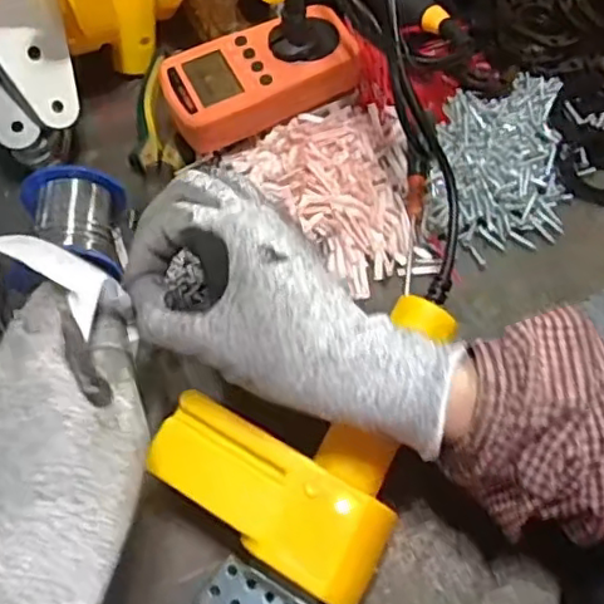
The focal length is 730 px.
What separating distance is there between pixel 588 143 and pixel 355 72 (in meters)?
0.16

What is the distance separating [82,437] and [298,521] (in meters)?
0.11

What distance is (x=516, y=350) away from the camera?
1.039 feet

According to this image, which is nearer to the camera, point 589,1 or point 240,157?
point 240,157

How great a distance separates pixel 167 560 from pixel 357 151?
26.2 cm

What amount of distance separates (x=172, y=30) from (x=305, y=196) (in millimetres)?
208

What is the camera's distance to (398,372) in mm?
314

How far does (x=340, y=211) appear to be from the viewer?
455 mm

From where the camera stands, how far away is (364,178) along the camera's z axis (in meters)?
0.47

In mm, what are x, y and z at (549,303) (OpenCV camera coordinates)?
(149, -2, 446)

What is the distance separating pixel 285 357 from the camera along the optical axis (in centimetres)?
31.3

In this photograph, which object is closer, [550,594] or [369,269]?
[550,594]

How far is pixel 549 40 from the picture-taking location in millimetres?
508

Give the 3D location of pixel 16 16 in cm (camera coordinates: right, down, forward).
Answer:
(-18.1, -18.1, 43.5)

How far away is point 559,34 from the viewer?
1.673 ft

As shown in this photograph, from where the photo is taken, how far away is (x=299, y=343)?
0.31 meters

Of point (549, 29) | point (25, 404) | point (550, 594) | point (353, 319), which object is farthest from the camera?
point (549, 29)

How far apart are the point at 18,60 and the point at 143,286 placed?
0.20 meters

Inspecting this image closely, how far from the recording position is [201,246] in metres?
0.32

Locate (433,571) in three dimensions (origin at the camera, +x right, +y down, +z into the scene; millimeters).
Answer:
(65, 129, 388)

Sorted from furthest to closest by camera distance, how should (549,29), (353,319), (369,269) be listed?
(549,29)
(369,269)
(353,319)

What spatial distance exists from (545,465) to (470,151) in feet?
0.77

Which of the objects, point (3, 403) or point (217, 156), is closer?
point (3, 403)
